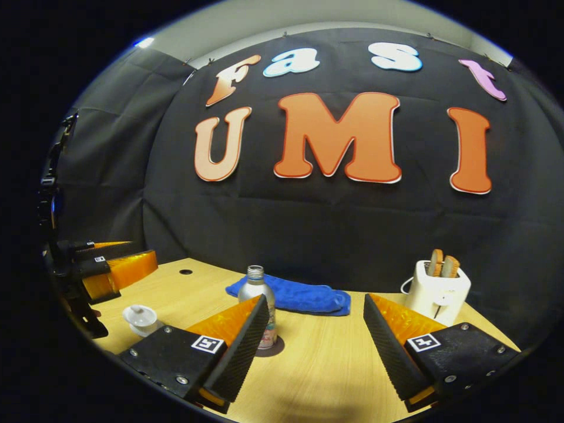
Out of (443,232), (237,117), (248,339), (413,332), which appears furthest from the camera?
(237,117)

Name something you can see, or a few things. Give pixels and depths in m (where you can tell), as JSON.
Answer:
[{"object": "teacup", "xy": [140, 320]}, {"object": "dark coaster", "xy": [274, 349], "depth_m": 0.225}, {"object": "blue towel", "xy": [294, 296], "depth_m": 0.375}, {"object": "water bottle", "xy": [255, 289]}]

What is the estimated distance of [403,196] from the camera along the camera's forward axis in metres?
0.366

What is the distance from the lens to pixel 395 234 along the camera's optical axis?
0.393 m

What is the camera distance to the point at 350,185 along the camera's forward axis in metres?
0.430

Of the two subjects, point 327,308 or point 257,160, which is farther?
point 257,160

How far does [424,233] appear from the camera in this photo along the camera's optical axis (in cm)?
35.3

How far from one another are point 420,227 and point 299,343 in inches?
17.06

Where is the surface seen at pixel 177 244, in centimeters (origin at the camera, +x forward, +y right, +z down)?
(71.3, -50.8, 15.7)

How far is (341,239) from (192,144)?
0.668 m

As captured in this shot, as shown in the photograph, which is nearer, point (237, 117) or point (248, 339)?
point (248, 339)

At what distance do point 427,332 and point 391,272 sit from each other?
1.493 feet

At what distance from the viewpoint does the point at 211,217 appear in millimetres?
632

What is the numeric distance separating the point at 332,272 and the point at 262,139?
0.507 meters

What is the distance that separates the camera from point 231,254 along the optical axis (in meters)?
0.626

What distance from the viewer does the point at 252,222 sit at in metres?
0.566

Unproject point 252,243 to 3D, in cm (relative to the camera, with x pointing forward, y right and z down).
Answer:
(58.0, -10.1, 11.8)

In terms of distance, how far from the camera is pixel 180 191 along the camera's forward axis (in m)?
0.636
